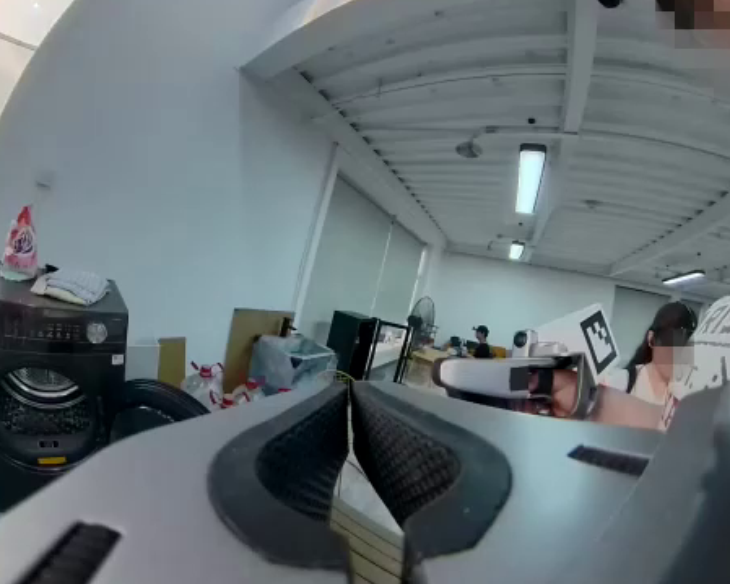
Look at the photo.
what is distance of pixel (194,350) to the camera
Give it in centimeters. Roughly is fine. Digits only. 146
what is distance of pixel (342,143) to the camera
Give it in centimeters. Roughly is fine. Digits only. 219
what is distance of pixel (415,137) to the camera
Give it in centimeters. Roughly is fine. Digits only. 215
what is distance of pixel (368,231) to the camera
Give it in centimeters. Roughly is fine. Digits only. 324
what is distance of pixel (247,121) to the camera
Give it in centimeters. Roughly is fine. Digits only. 138
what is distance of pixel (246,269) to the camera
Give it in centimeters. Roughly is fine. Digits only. 172
